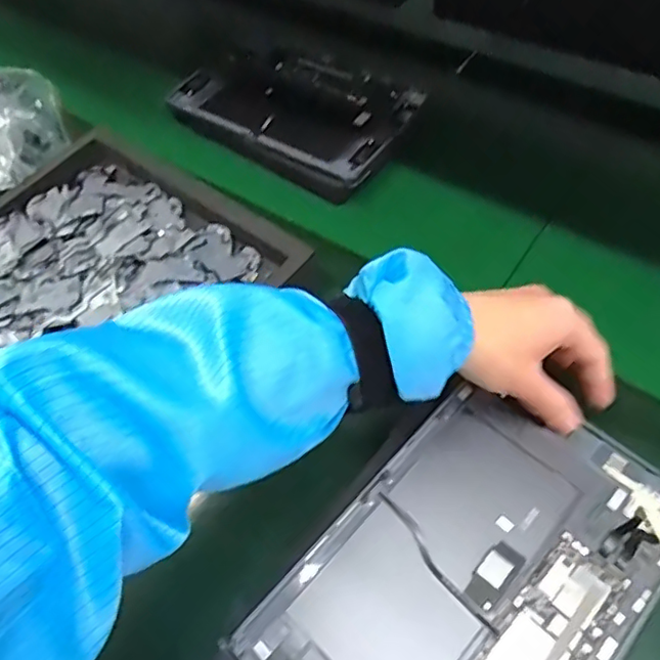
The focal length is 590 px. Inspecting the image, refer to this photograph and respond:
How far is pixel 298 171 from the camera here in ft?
1.93

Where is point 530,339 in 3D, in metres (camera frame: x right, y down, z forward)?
(0.119, 0.005, 0.346)

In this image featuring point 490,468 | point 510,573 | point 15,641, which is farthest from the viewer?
point 490,468

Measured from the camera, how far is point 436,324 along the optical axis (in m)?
0.32

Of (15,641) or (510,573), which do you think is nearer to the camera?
(15,641)

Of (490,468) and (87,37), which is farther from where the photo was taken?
(87,37)

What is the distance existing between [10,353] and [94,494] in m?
0.07

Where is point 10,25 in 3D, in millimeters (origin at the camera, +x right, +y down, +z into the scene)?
(-519, -496, 950)

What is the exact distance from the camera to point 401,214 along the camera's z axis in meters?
0.58

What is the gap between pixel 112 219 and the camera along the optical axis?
53.2 centimetres

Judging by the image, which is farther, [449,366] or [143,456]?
[449,366]

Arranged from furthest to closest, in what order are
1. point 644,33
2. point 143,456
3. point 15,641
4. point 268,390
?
point 644,33, point 268,390, point 143,456, point 15,641

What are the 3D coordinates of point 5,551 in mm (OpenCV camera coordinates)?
(-124, 84, 224)

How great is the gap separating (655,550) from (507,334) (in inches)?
6.17

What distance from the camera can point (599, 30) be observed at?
0.56 metres

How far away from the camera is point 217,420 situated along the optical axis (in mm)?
270

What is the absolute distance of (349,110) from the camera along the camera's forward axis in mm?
639

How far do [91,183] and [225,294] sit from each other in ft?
1.11

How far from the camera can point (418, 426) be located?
0.40 m

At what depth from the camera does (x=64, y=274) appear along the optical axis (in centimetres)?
50.6

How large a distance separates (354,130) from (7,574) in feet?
1.70

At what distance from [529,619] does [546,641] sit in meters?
0.01

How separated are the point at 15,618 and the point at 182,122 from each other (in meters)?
0.54
